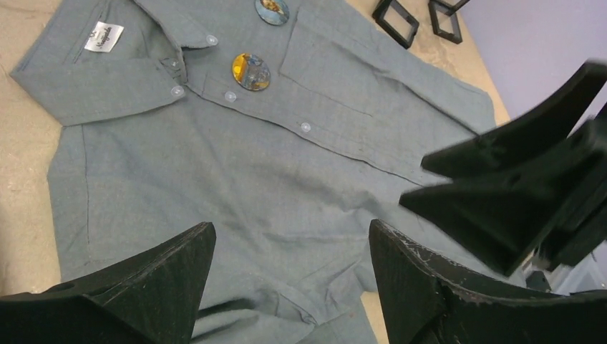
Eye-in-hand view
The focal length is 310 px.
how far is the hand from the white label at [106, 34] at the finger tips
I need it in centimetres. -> 27 centimetres
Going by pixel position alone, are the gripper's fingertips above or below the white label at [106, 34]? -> below
